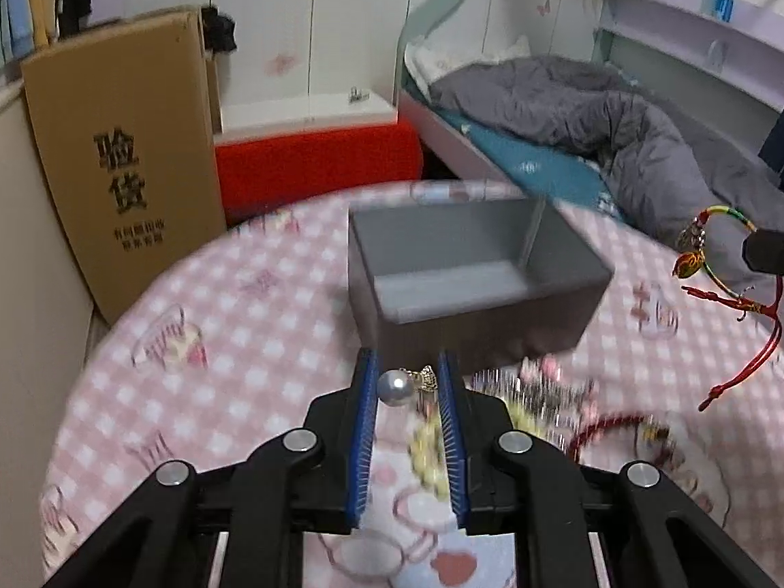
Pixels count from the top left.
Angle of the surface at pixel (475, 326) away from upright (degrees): 0
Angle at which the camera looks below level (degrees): 44
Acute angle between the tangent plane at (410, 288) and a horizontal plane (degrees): 2
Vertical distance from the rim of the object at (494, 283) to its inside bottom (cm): 6.1
